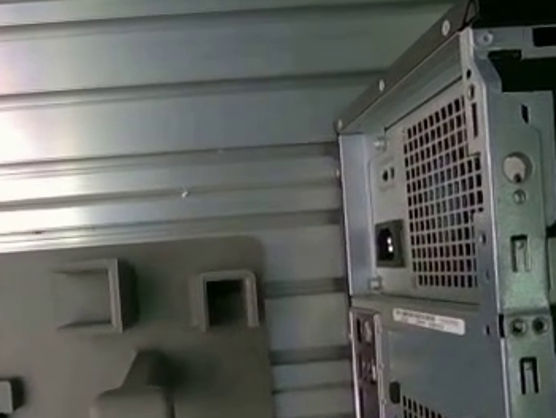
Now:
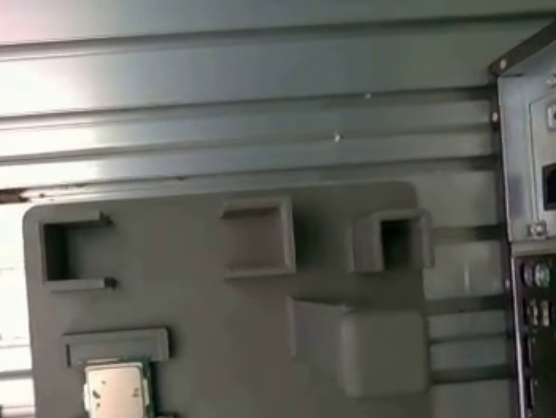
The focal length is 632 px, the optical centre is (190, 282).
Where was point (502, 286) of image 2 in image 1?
[347, 338]
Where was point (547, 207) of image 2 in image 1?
[378, 264]
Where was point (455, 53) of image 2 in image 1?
[301, 110]
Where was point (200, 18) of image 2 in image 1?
[52, 78]
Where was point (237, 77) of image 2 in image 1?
[88, 135]
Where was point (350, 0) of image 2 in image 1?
[198, 60]
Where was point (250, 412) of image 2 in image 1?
out of view
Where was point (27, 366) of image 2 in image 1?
out of view
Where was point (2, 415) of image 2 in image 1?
out of view
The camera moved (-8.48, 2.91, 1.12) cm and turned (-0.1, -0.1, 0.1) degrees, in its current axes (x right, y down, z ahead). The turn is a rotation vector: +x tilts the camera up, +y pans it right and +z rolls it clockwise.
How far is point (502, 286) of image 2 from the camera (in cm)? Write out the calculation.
Match in image 1: (347, 338)
Lens distortion: small
Corrected for the turn = (347, 338) rotated by (0.1, 0.1, -0.1) degrees = (348, 337)
Disparity in x = 348 - 502 = -154 px
Pixels from centre = 348 - 190 = 158 px
Depth = (focal length × move right - pixels from centre × move ahead) / disparity = (632 × (-8.48) - 158 × 1.12) / (-154) = (-5359.36 - 176.96) / (-154) = -5536.32 / (-154) = 36.0 cm
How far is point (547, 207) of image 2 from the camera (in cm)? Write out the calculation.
Match in image 1: (378, 264)
Lens distortion: small
Corrected for the turn = (378, 264) rotated by (0.1, 0.1, -0.1) degrees = (379, 263)
Disparity in x = 379 - 547 = -168 px
Pixels from centre = 379 - 190 = 189 px
Depth = (focal length × move right - pixels from centre × move ahead) / disparity = (632 × (-8.48) - 189 × 1.12) / (-168) = (-5359.36 - 211.68) / (-168) = -5571.04 / (-168) = 33.2 cm
